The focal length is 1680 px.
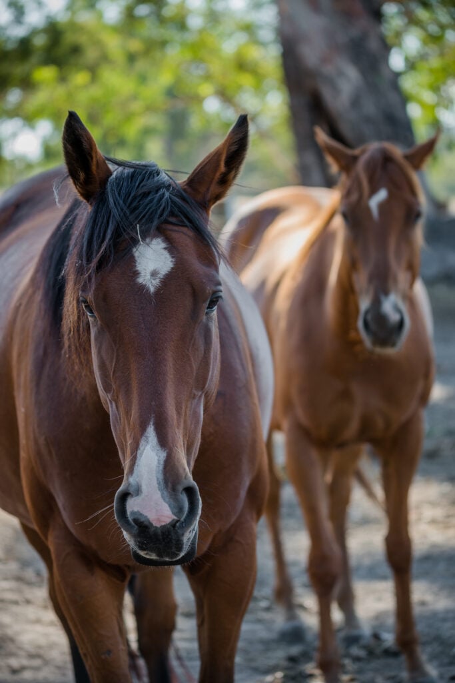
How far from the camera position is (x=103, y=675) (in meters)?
5.10

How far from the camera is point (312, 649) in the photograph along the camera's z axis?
920 centimetres

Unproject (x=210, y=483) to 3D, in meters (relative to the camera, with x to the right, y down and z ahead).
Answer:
(-0.05, 0.44, 5.20)

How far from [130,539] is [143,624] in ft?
10.1

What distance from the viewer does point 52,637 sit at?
8.80 m

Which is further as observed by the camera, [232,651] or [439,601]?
[439,601]

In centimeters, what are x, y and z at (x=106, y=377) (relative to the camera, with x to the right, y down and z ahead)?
(-32, 10, 445)

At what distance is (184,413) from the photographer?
13.8 ft

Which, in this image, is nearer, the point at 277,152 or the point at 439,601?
the point at 439,601

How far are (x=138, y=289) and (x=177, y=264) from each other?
153 mm

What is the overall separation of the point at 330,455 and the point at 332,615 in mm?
1190

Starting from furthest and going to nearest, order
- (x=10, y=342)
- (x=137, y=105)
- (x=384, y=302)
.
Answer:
(x=137, y=105) → (x=384, y=302) → (x=10, y=342)

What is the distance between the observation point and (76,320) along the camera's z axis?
484cm

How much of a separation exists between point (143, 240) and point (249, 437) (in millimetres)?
1246

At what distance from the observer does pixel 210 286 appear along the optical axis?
14.5 feet

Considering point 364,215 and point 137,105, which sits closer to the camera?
point 364,215

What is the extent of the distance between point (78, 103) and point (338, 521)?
20.0 m

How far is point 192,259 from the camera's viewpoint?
442cm

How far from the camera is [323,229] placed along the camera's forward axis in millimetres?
9500

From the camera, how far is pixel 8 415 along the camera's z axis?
6.09 m

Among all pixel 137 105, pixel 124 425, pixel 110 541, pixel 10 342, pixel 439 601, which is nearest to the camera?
pixel 124 425

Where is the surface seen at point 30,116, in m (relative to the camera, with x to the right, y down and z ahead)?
(-3.42, -3.90, 29.06)

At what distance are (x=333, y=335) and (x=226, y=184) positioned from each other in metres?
3.72
